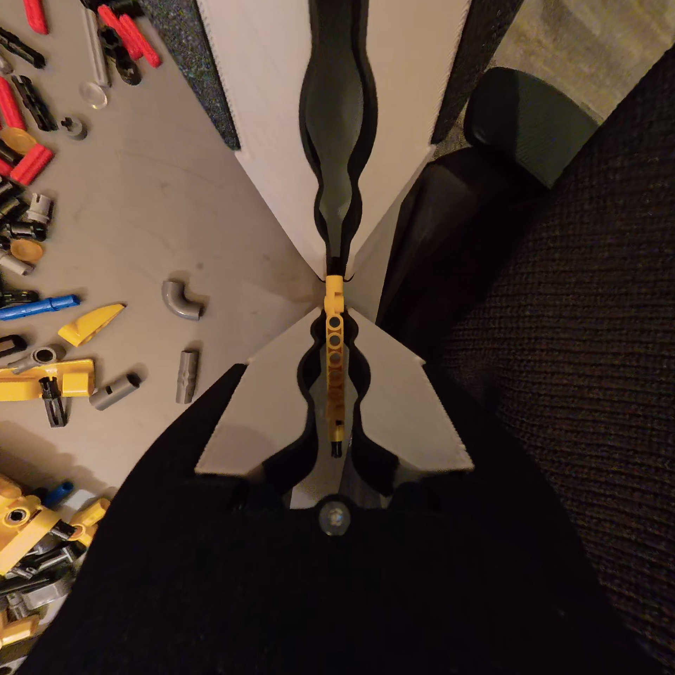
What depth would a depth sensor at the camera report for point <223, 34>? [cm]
6.6 centimetres
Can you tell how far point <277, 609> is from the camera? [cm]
4.1 centimetres
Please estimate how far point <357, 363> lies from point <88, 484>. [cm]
13.3 centimetres
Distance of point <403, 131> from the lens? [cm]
8.4 centimetres
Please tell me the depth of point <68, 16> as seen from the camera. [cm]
10.5 centimetres
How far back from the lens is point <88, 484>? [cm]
12.6 centimetres
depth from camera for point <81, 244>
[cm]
11.5 centimetres
